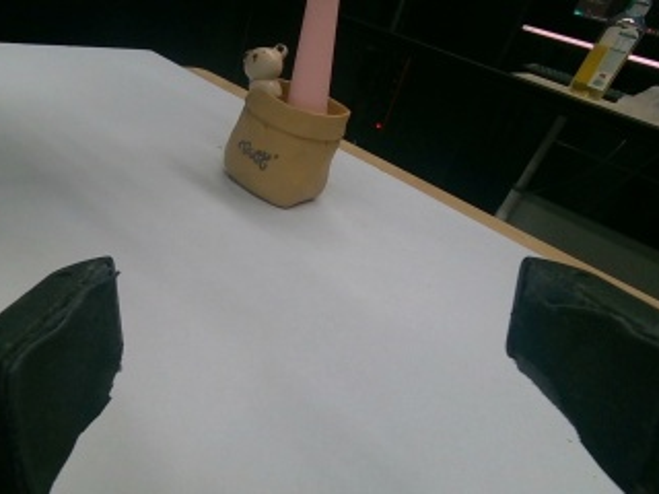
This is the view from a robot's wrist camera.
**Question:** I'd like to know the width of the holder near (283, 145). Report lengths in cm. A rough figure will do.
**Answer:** About 7 cm.

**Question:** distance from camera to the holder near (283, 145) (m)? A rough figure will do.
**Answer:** About 0.32 m.

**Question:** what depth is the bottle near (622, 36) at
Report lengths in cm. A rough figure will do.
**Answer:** About 105 cm.

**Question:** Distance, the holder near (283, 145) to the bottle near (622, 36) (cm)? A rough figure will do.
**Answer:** About 117 cm.

